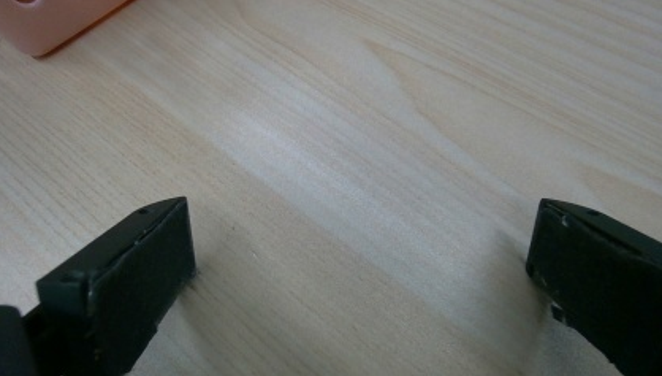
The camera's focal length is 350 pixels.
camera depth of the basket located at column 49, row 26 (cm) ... 12.3
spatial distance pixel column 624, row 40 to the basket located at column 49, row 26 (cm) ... 21.6
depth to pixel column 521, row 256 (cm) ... 9.7
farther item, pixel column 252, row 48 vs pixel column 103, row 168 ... pixel column 252, row 48
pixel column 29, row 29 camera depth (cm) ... 11.9
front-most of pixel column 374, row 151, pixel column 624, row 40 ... pixel column 374, row 151
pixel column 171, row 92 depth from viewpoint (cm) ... 12.3
